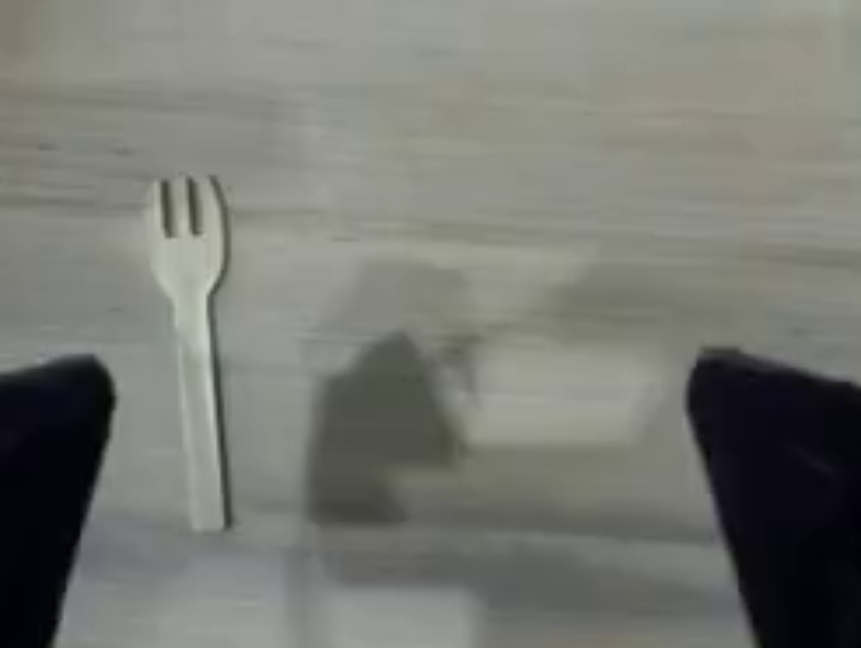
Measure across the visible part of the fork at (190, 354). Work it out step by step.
Physical span: about 10.9 cm
Opposite edges: (188, 176), (192, 523)
Apparent span = sqrt((192 - 188)^2 + (523 - 176)^2) = 347 px
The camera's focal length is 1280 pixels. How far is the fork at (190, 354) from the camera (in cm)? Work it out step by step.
Depth = focal length * physical span / apparent span = 1280 * 10.9 / 347 = 40.2 cm
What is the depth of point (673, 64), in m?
0.398
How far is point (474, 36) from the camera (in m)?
0.404
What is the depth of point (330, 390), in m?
0.404
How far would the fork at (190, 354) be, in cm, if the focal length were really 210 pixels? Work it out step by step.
Depth = focal length * physical span / apparent span = 210 * 10.9 / 347 = 6.6 cm
